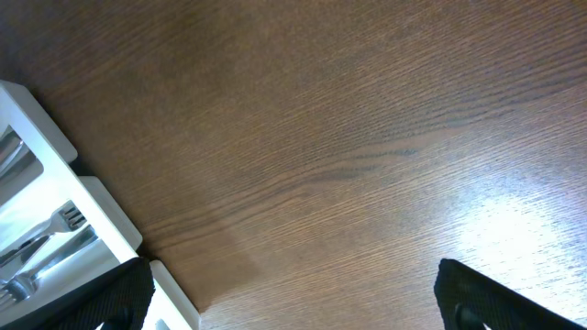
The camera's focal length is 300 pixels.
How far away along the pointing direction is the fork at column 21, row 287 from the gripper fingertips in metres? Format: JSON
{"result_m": 0.168}
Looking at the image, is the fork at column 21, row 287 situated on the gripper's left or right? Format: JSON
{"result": "left"}
